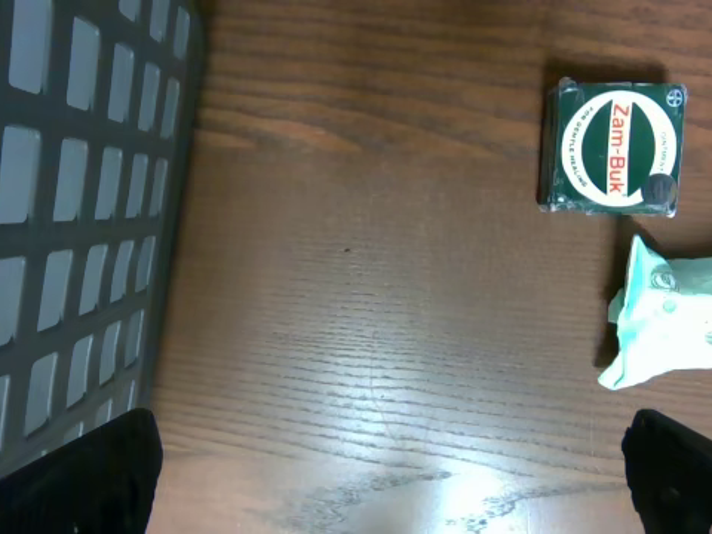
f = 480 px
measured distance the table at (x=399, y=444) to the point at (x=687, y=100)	0.24 meters.
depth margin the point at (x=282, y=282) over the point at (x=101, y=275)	0.07 meters.
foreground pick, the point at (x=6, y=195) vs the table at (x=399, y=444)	The point at (x=6, y=195).
